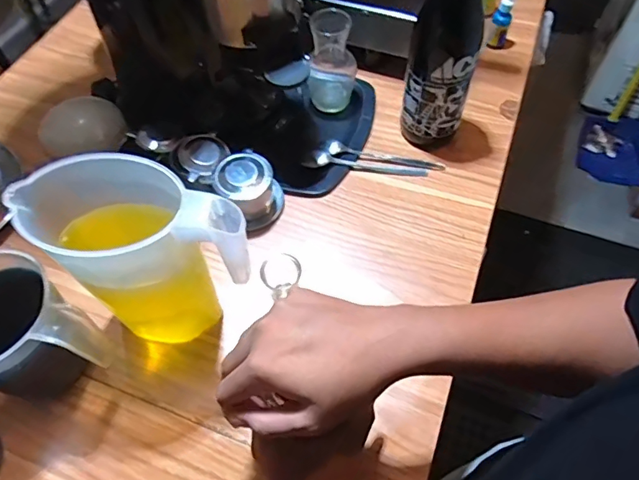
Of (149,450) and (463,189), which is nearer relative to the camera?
(149,450)

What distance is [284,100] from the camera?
0.72m

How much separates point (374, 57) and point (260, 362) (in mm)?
579

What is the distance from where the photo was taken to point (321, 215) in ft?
2.06

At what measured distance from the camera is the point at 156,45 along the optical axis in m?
0.63

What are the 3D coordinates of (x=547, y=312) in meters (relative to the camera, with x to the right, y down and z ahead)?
(0.174, 0.055, 0.371)

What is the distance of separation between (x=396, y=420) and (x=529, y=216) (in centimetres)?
142.1

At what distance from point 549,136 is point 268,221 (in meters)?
1.47

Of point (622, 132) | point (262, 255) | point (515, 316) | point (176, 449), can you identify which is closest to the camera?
point (515, 316)

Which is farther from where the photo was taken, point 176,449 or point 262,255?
point 262,255

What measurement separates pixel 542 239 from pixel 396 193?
124.9 centimetres

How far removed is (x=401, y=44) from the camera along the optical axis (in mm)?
714

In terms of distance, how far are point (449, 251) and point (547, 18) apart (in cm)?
55.3

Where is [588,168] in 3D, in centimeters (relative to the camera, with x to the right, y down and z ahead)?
(99.9, -26.7, 180.4)

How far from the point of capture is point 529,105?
172.0 centimetres

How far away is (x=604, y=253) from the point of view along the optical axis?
1659 mm

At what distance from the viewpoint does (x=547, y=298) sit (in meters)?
0.38

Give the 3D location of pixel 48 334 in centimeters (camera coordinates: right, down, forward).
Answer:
(-22.8, 7.9, 40.7)

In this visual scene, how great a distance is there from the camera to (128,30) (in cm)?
62.2

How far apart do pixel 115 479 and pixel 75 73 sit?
2.081ft

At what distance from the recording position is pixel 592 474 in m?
0.28

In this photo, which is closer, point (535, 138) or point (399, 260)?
point (399, 260)

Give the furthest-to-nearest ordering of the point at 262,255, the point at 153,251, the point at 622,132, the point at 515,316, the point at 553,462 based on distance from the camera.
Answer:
the point at 622,132
the point at 262,255
the point at 153,251
the point at 515,316
the point at 553,462
